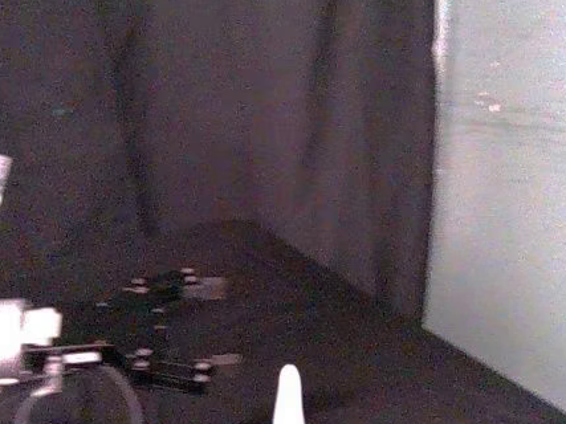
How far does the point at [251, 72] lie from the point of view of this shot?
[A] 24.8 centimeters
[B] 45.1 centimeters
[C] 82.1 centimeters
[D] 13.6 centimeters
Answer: C
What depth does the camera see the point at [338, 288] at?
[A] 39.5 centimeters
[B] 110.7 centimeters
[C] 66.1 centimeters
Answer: C
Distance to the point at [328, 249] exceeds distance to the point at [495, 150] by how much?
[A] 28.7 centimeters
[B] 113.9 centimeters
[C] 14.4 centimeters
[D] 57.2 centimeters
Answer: C
